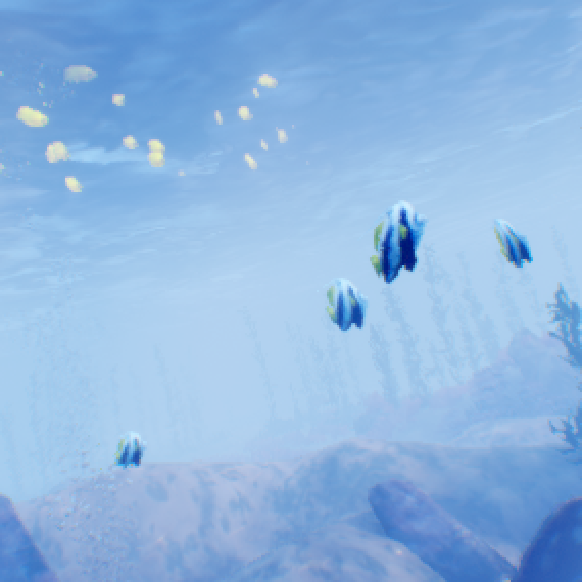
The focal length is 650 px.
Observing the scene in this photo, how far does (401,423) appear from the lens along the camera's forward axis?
29008mm

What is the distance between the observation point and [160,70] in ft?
54.5

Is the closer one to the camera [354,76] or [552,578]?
[552,578]

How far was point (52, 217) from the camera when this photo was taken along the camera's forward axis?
2736cm

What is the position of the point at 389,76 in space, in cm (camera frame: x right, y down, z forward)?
(319, -711, 2085)

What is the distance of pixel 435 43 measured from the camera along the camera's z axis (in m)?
19.2

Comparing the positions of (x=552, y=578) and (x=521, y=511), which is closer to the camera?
(x=552, y=578)

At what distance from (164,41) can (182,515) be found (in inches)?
418

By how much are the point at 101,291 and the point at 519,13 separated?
38.0 metres

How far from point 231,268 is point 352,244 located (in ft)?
35.4

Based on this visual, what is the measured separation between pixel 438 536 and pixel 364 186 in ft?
89.9

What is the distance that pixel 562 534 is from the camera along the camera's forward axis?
9307 mm

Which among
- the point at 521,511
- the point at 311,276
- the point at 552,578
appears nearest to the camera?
the point at 552,578

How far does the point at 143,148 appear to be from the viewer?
21.9 meters

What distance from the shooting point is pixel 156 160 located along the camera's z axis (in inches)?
599

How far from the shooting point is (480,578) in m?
9.64

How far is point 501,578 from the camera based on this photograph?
31.6ft

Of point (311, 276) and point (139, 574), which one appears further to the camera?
point (311, 276)

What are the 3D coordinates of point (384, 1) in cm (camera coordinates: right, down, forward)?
(235, -736, 1583)

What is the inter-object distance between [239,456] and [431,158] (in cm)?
1850

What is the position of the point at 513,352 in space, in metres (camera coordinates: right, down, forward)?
(8.55, 2.20, 25.76)

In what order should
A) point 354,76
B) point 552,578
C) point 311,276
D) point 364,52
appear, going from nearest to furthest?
point 552,578
point 364,52
point 354,76
point 311,276

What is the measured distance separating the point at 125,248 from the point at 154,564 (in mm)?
26202
